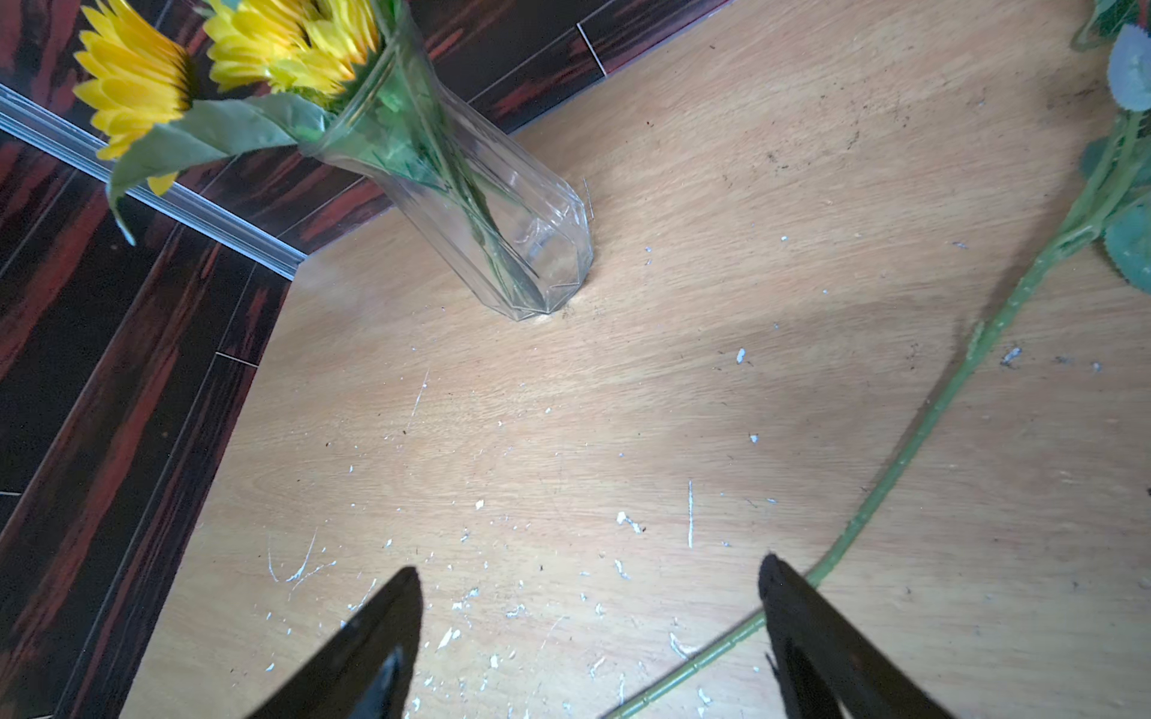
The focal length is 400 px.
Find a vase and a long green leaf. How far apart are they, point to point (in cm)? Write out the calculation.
Vase: pixel (497, 213), depth ~ 27.3 cm
Long green leaf: pixel (225, 128), depth ~ 18.5 cm
Difference in the image plane ~ 10.8 cm
Depth difference = 27.3 - 18.5 = 8.8 cm
Total distance = sqrt(difference in the image plane**2 + depth difference**2) = sqrt(10.8**2 + 8.8**2) = 13.9 cm
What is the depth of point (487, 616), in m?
0.262
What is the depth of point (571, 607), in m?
0.234
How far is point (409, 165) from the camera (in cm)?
23.0
